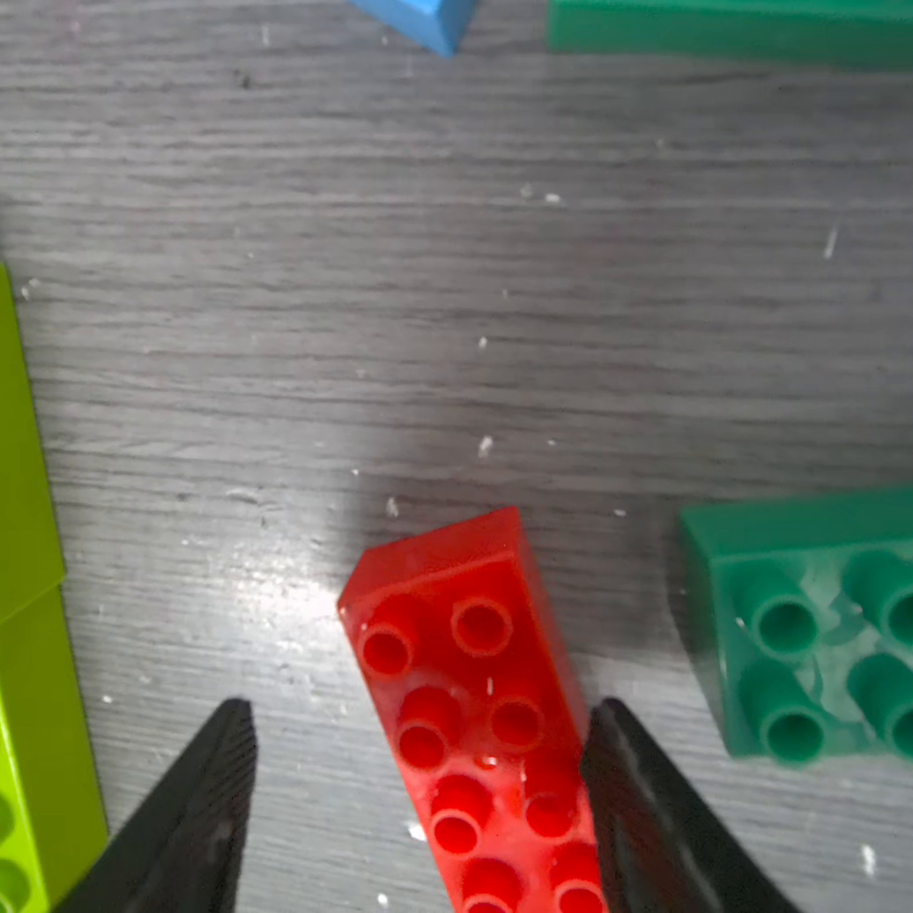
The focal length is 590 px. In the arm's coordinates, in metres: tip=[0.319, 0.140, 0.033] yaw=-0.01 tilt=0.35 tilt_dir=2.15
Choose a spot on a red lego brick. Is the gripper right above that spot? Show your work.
Red lego brick: at (466, 698)
Spot straight below the gripper: (433, 726)
Error right in the image ≈ 0.005 m
Error up in the image ≈ 0.006 m
Image right, in the arm's axes = (cos(yaw), sin(yaw)) = (cos(-0.01), sin(-0.01)) = (1.000, -0.010)
Image up, in the arm's axes = (-sin(yaw), cos(yaw)) = (0.010, 1.000)
Move = error right * image right + error up * image up = 0.005 * (1.000, -0.010) + 0.006 * (0.010, 1.000) = (0.005, 0.006) m
New position = tip + move = (0.319, 0.140) + (0.005, 0.006) = (0.324, 0.146) m
Distance to move = sqrt(0.005^2 + 0.006^2) = 0.008 m
Lined up (within 0.02 m)? 0.008 < 0.02, so yes
